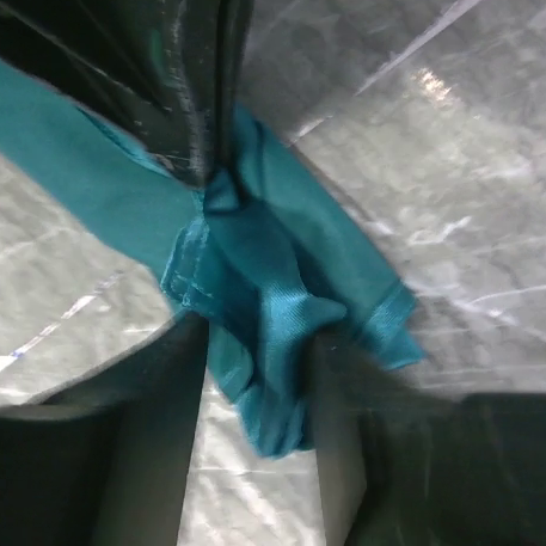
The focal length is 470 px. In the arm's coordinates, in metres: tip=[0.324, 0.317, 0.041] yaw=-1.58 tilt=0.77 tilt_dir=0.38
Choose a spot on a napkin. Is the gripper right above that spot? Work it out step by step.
Napkin: pixel (262, 282)
Going straight down, the gripper lands at: (253, 314)
Error right in the image ≈ 0.005 m
Error up in the image ≈ 0.012 m
Image right, in the arm's axes = (cos(yaw), sin(yaw)) = (cos(-1.58), sin(-1.58)) = (-0.009, -1.000)
Image up, in the arm's axes = (-sin(yaw), cos(yaw)) = (1.000, -0.009)
Move = error right × image right + error up × image up = 0.005 × (-0.009, -1.000) + 0.012 × (1.000, -0.009) = (0.012, -0.005) m
Goal = tip + move = (0.324, 0.317) + (0.012, -0.005) = (0.336, 0.312) m
Length of the move = √(0.012² + (-0.005)²) = 0.013 m
Lined up (within 0.02 m)? 0.013 < 0.02, so yes
